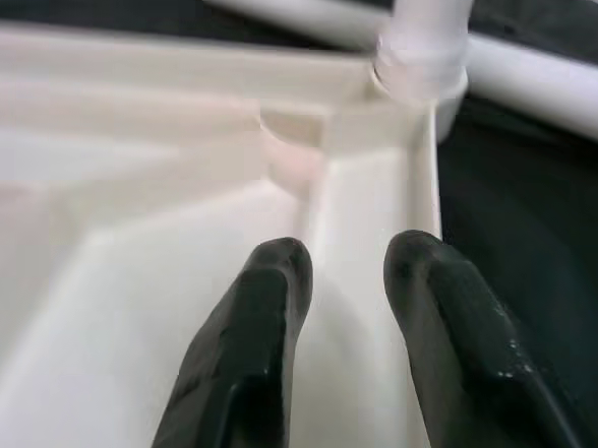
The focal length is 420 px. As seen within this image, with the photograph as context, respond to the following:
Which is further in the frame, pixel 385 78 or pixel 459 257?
pixel 385 78

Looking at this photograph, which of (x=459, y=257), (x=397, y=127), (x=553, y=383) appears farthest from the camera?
(x=397, y=127)

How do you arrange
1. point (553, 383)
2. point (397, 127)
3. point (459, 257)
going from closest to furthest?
point (553, 383) < point (459, 257) < point (397, 127)

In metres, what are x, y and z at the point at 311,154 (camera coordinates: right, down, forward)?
(0.006, -0.031, 0.184)

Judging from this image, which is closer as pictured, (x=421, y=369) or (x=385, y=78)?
(x=421, y=369)

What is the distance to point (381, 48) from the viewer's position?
7.74 inches

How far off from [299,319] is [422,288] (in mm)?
25

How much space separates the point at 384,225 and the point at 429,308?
0.10 meters

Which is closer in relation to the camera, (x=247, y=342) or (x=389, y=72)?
(x=247, y=342)

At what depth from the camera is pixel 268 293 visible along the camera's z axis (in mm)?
69

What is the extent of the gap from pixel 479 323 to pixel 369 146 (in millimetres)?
141

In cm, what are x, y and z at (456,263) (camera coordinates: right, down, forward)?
(2.8, 0.7, 7.4)

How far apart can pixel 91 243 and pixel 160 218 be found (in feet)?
0.09

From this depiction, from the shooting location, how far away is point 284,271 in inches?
3.03

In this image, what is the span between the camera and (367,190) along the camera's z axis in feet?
0.58

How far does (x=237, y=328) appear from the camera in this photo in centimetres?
6.3

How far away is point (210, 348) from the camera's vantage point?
6.2 cm

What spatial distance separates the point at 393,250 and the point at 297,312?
1.13 inches

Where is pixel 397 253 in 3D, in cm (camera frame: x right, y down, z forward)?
(2.2, 0.7, 9.0)

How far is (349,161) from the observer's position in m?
0.19

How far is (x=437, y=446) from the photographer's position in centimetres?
6.7

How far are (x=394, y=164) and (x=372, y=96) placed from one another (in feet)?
0.13

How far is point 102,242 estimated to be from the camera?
17.0 cm
